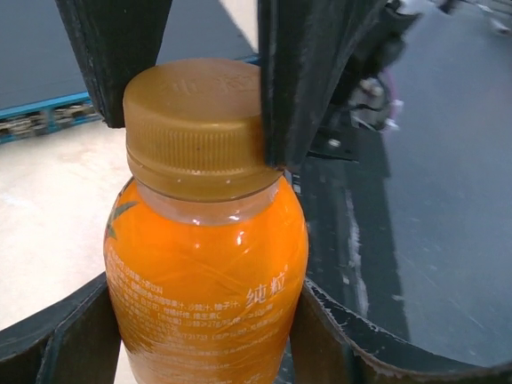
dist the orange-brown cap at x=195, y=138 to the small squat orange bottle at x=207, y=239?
My estimate is 1.0 inches.
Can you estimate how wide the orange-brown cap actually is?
Close to 1.2 inches.
